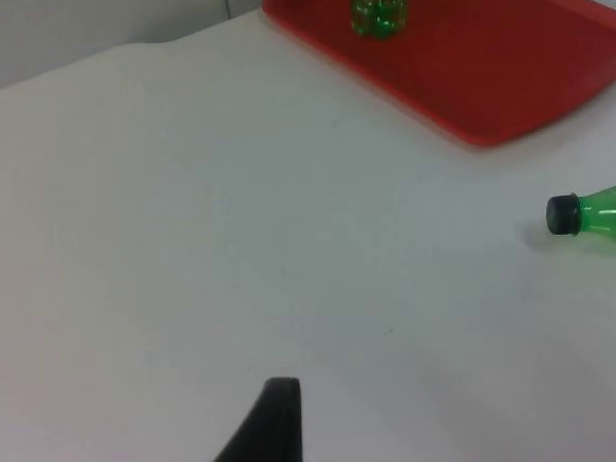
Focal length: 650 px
Q1. Seen from the camera, which is farther off, pixel (614,119) or pixel (156,386)?
A. pixel (614,119)
B. pixel (156,386)
A1. A. pixel (614,119)

Q2. How much distance lies between pixel (409,97) and pixel (68,213), point to point?
A. 6.3 inches
B. 12.8 inches
A2. B. 12.8 inches

Q3. Identify the one closer to the camera: pixel (58,282) or pixel (152,65).
A. pixel (58,282)
B. pixel (152,65)
A3. A. pixel (58,282)

Q4. What is the depth value of pixel (68,213)?
A. 34.2 inches
B. 52.6 inches
C. 81.1 inches
D. 22.2 inches
A4. D. 22.2 inches

Q5. Please verify whether the lens is less than 10 inches from pixel (409,97).
A. No
B. Yes
A5. A. No

Q6. how far away is pixel (541,68) from the camera in this shot
A. 12.4 inches
B. 25.2 inches
A6. B. 25.2 inches

